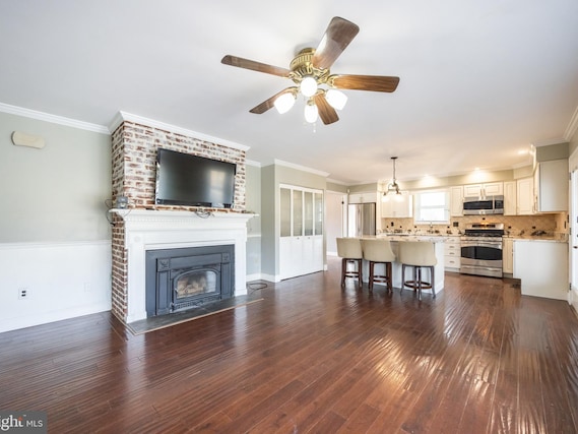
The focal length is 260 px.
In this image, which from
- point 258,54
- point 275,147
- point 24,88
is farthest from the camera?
point 275,147

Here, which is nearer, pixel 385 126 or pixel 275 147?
pixel 385 126

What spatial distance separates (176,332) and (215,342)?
59cm

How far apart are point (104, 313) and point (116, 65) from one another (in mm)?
3214

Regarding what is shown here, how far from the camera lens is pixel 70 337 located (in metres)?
2.99

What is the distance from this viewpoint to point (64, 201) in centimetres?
359

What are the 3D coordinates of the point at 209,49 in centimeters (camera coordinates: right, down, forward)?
(-64, -137, 212)

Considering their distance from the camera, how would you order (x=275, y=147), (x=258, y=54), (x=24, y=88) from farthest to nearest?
(x=275, y=147) > (x=24, y=88) > (x=258, y=54)

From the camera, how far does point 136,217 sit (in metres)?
3.43

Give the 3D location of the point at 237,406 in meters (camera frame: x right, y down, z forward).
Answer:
(-0.36, 1.34, 1.84)

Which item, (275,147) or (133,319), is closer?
(133,319)

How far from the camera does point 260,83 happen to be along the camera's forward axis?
2.58 metres

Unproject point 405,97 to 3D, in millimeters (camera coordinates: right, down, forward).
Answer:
(1291, -1315, 2741)

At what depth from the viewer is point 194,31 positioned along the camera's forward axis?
1.93 m

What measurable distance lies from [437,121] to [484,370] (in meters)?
2.93

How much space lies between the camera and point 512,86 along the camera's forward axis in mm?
2497

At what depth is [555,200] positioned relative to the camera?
4.09m

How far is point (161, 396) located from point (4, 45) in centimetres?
300

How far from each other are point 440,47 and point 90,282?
4886 mm

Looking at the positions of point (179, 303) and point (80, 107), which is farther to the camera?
point (179, 303)

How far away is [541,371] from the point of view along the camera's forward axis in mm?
2100

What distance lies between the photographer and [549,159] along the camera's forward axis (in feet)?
13.5

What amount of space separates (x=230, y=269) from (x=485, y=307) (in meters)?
4.05
